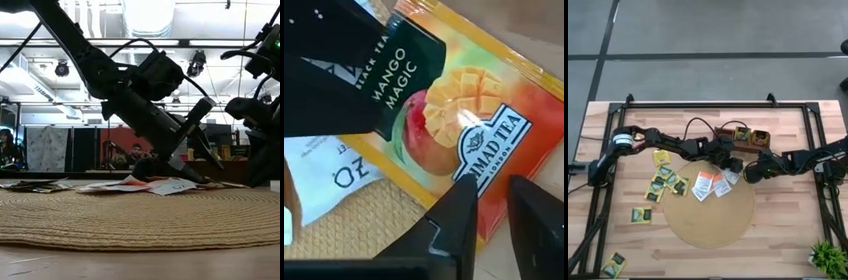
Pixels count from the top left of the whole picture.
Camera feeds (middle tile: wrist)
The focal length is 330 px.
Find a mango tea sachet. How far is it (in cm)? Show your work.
Position in the image: (468, 138)
Edge pixels: (367, 61), (536, 171)
Size in pixels = √((536 - 367)² + (171 - 61)²) = 202 px
Real size ≈ 7.5 cm
Distance from the camera = focal length × real size / size in pixels = 330 × 7.5 / 202 = 12.3 cm
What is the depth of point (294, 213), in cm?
15.8
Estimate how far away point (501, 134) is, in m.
0.11
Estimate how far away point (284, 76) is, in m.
0.09
